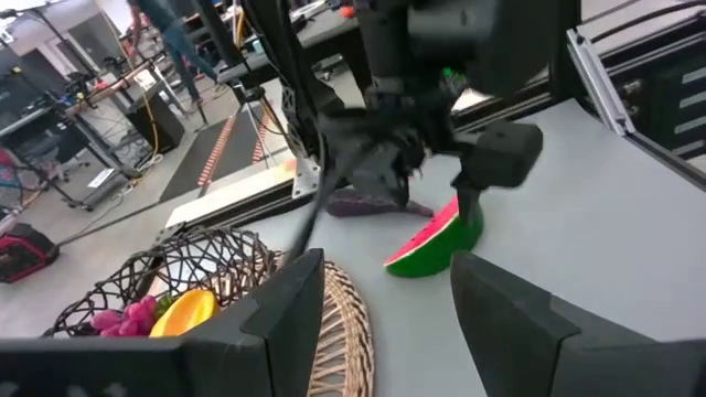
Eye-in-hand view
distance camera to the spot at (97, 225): 3.07 m.
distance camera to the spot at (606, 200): 0.37 m.
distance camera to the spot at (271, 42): 0.43 m.
